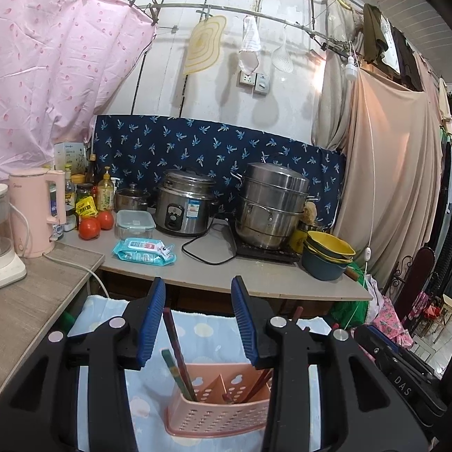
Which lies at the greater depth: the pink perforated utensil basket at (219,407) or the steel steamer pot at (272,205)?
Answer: steel steamer pot
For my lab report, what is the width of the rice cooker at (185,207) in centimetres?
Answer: 22.8
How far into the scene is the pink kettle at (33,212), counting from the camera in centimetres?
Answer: 46.2
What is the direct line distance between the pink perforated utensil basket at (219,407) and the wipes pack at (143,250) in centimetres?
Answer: 54.0
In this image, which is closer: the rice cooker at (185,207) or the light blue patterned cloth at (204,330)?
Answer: light blue patterned cloth
